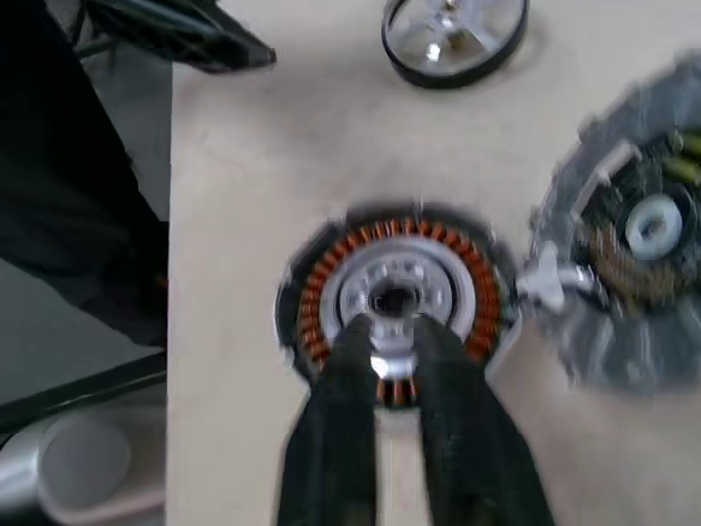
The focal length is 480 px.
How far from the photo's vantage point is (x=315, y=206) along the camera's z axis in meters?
0.241

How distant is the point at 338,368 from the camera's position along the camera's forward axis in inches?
3.11

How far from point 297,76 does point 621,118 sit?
220 millimetres

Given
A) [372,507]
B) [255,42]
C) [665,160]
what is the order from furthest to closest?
[255,42]
[665,160]
[372,507]

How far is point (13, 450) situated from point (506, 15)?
0.426 meters

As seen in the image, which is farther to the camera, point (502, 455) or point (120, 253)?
point (120, 253)

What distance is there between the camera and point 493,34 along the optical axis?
0.281 meters

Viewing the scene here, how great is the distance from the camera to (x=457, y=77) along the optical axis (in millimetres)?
269

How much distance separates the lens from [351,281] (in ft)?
0.612

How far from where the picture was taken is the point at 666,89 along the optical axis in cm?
13.2

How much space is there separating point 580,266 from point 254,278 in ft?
0.455

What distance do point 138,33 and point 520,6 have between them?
223 millimetres

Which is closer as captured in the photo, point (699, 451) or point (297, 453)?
point (297, 453)

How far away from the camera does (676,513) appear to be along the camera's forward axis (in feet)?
0.463

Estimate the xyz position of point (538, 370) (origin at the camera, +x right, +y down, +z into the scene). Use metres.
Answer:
(0.067, 0.039, 0.172)

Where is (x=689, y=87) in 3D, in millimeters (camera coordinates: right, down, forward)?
(89, -46, 125)

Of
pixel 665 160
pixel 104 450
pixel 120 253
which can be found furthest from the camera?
pixel 120 253

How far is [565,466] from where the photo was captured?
153mm

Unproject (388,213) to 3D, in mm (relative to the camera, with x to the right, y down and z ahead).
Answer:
(16, -21, 200)

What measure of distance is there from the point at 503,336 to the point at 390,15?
0.233 m

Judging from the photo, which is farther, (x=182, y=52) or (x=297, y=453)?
(x=182, y=52)

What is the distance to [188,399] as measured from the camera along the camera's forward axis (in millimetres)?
194

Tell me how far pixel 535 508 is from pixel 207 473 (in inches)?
5.80
